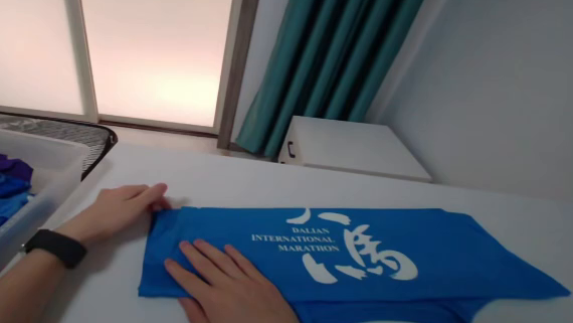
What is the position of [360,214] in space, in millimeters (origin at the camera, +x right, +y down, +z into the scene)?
(102, 98, 560)

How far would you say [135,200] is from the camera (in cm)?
39.2

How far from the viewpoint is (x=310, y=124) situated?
1377 mm

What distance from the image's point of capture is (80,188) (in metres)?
0.468

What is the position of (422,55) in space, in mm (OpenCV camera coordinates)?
(556, -598, 1395)

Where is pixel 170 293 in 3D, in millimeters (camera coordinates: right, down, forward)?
(-130, 184, 373)

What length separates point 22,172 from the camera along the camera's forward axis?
47.1cm

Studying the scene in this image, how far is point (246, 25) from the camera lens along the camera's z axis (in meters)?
1.201

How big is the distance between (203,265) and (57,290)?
0.153 metres

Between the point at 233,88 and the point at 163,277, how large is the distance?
50.35 inches

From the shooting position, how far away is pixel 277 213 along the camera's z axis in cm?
51.5

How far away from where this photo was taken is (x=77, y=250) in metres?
0.340

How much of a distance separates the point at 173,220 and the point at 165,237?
3.1cm

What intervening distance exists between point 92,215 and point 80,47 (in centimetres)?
151.7

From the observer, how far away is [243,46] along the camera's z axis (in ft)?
4.193

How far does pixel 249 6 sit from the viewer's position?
1.143 meters

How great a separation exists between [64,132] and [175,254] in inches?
28.80
